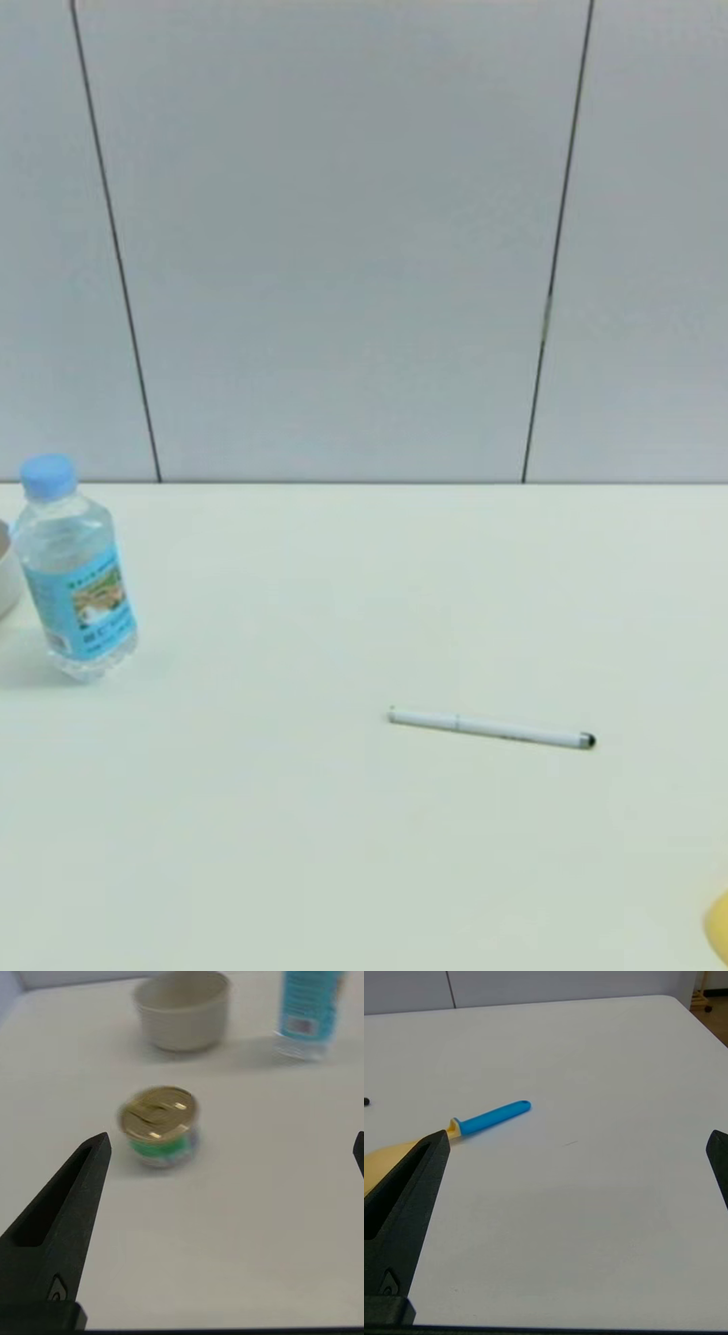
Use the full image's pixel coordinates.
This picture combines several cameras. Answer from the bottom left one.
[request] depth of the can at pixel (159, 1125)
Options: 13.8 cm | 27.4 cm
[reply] 27.4 cm
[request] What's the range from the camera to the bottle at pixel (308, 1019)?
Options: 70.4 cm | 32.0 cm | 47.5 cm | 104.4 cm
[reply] 32.0 cm
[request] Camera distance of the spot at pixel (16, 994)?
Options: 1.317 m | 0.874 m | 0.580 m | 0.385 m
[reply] 0.580 m
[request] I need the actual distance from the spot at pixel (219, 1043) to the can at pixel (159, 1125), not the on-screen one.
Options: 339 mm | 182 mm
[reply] 182 mm
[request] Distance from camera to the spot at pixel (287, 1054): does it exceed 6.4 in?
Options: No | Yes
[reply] Yes
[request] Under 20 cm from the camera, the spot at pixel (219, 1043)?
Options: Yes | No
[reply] No
